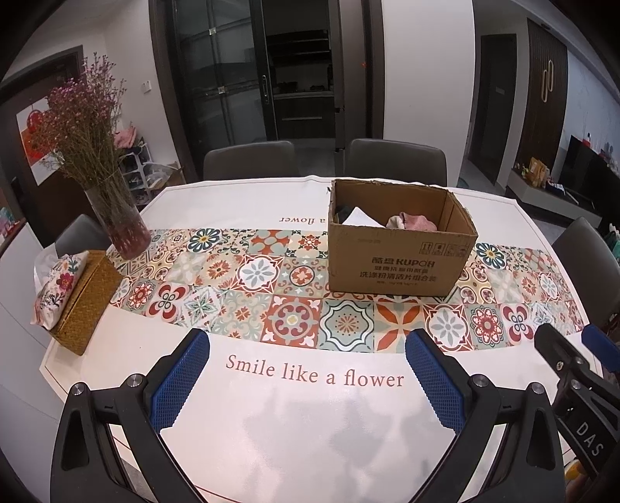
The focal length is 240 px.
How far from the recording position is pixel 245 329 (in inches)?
15.48

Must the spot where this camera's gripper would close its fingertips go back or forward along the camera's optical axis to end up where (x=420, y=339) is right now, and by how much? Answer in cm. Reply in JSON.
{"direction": "back", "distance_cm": 3.3}

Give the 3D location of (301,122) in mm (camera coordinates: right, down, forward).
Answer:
(-84, -2089, 3095)

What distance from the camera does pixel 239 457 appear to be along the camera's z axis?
0.789ft

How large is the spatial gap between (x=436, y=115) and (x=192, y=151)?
1877 mm

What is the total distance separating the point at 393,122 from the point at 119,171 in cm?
146.4

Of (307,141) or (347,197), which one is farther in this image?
(307,141)

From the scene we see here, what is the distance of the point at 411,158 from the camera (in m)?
0.73

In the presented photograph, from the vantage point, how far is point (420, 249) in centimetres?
32.7

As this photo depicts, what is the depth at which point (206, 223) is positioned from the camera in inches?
25.04

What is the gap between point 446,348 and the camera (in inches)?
13.05

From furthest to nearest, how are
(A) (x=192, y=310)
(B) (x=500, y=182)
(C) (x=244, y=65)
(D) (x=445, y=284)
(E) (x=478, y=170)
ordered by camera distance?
(E) (x=478, y=170)
(B) (x=500, y=182)
(C) (x=244, y=65)
(A) (x=192, y=310)
(D) (x=445, y=284)

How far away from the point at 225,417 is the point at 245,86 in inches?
70.64

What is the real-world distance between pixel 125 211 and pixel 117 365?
15.59 inches

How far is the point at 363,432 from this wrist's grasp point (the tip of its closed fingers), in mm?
248

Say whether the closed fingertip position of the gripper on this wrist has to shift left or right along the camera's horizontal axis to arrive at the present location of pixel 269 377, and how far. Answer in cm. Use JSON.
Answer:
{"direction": "left", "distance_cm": 5.7}

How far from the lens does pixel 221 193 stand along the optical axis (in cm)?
75.9

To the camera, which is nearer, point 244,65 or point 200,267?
point 200,267

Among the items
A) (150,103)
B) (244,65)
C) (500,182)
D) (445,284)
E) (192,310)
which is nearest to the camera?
(445,284)

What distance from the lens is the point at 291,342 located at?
372 mm

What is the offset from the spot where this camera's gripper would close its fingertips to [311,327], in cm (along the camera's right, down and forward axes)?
(0.7, 7.3, 25.8)

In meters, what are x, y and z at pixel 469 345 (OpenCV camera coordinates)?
(0.281, 0.143, 0.326)

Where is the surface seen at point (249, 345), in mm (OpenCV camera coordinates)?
(-95, 136, 372)

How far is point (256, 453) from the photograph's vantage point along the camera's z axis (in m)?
0.25

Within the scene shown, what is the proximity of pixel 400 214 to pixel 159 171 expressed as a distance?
75.33 inches

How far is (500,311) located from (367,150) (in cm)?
65.9
